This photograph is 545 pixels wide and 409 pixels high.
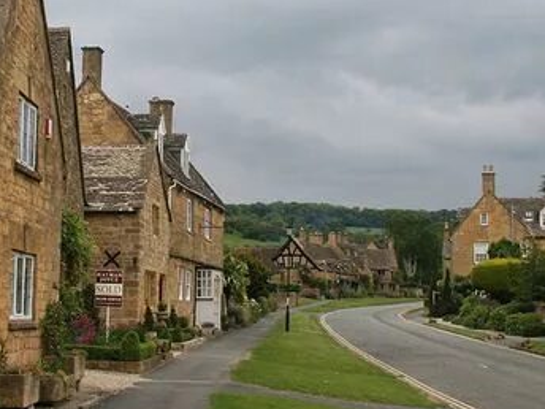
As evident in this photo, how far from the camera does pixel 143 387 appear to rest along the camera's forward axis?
77.5 feet

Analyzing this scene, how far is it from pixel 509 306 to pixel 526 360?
24104 mm

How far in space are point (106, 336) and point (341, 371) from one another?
708 cm

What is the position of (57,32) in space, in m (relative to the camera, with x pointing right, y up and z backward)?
(-7.42, 5.95, -33.67)

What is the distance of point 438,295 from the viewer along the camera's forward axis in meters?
78.6

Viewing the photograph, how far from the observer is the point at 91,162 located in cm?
3810

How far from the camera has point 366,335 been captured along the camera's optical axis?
5296cm

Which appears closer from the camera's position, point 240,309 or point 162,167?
point 162,167

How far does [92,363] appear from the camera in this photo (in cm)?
2787

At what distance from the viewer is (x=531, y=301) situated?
63281 mm

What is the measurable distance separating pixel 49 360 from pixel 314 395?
6598mm

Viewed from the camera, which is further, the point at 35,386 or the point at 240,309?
the point at 240,309

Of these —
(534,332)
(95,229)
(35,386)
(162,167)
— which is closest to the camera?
(35,386)

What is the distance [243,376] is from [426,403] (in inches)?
204

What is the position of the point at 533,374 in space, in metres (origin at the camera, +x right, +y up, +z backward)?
(8.15, -5.34, -33.01)

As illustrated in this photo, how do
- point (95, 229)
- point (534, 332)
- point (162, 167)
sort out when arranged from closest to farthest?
point (95, 229) → point (162, 167) → point (534, 332)

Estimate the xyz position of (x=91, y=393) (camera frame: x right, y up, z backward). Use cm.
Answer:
(-390, -406, -2137)

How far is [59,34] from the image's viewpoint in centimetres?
3355

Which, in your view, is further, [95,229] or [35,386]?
[95,229]

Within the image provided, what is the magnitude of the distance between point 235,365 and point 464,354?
13.8 metres

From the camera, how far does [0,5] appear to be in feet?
59.3

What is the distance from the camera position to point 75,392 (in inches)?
826

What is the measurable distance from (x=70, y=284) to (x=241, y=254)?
41311 mm
